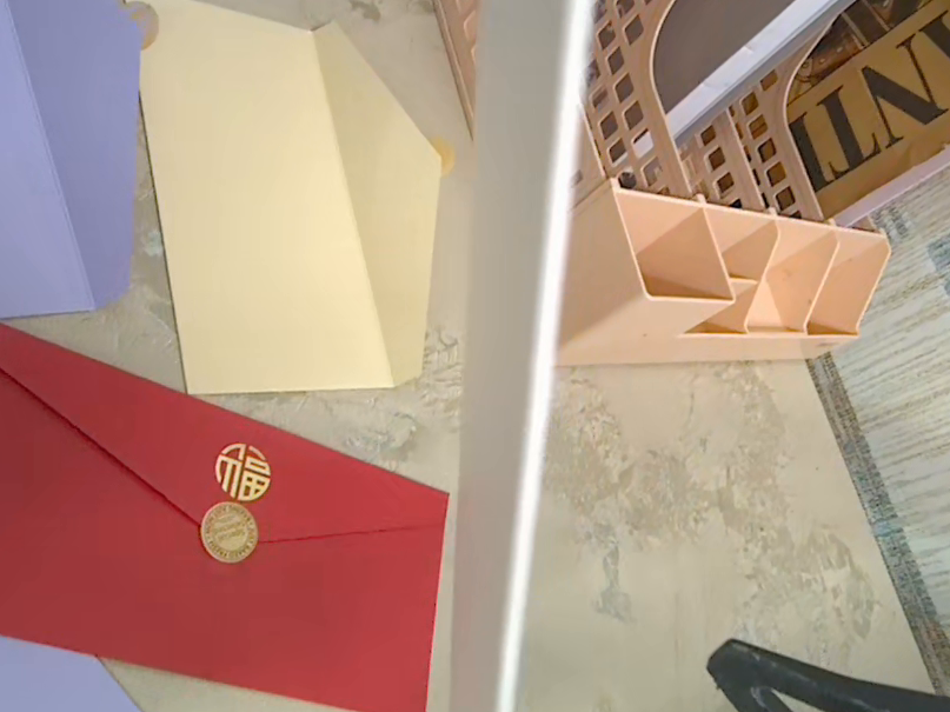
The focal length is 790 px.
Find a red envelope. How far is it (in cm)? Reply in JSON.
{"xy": [54, 547], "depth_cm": 30.3}
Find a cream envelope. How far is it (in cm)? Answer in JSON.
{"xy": [297, 171], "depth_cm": 43.5}
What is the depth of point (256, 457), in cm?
36.2
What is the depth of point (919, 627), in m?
0.66
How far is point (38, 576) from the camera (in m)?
0.30
